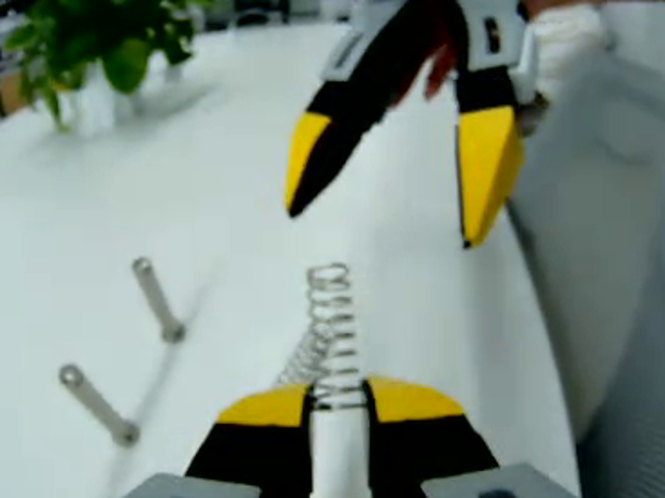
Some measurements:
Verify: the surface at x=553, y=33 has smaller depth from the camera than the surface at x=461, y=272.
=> no
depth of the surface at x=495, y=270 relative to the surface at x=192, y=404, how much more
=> 7 cm
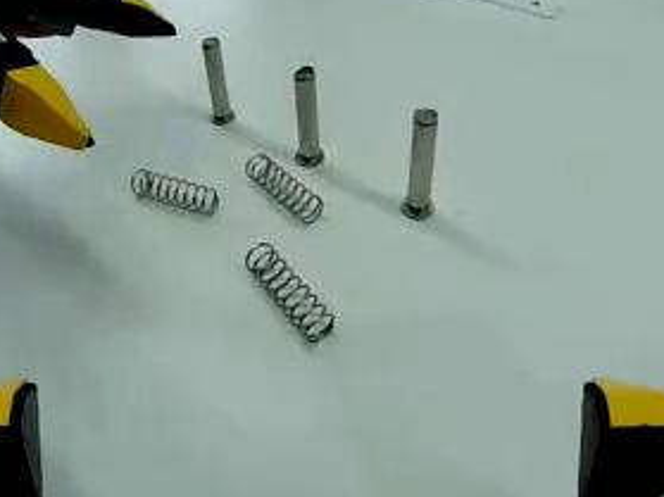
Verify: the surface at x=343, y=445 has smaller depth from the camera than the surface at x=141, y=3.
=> yes
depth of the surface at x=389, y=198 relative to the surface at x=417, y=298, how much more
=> 5 cm
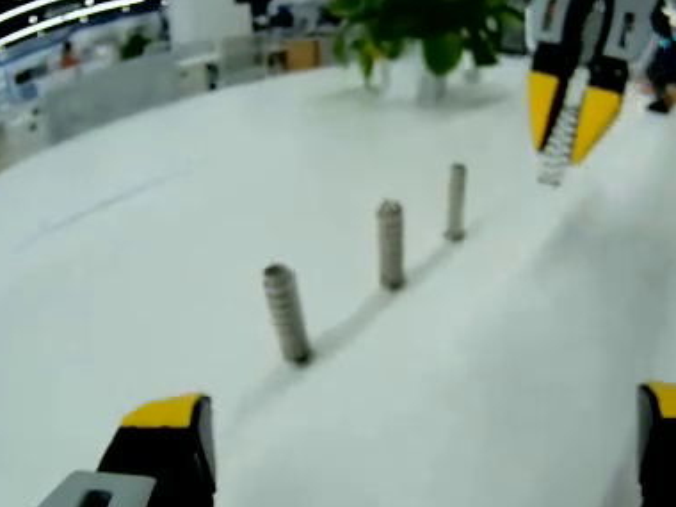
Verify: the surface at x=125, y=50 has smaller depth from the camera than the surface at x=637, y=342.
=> no
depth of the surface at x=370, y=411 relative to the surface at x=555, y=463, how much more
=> 4 cm
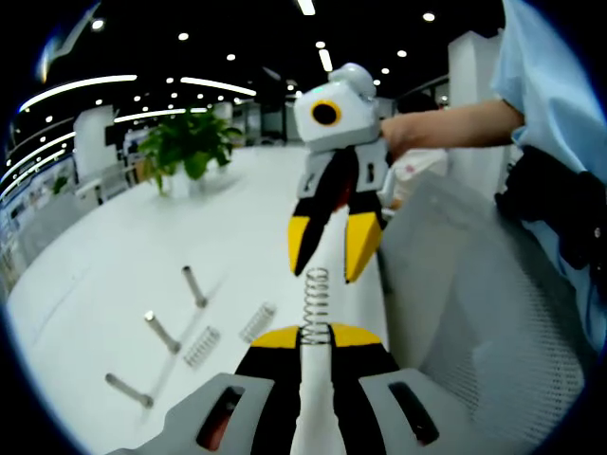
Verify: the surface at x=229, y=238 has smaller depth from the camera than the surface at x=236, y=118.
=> yes
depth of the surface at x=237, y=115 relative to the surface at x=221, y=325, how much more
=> 448 cm
